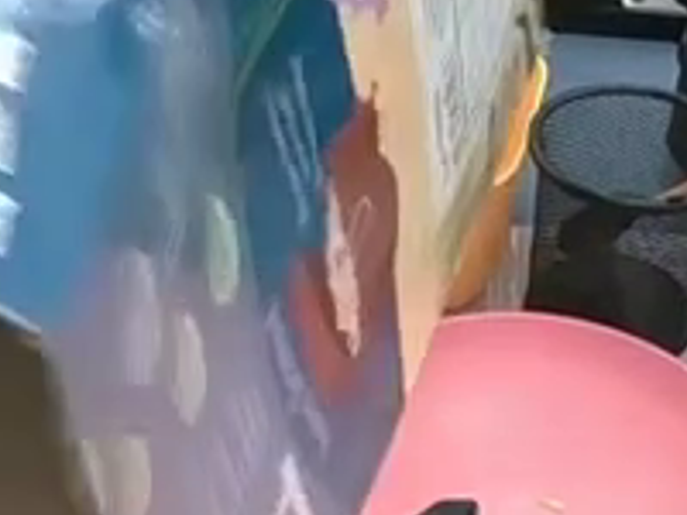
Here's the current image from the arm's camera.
From the surface at (417, 403), how far is the surface at (451, 379)? Give it in cm.
Answer:
1.9
i need the depth for the surface at (561, 259)
Give it in cm.
Answer:
48.2
What's the depth of the surface at (417, 403) in this frame? Give it in cm.
Answer:
47.1
What's the distance from my viewpoint to the surface at (668, 5)? Give it in cm.
Answer:
73.5
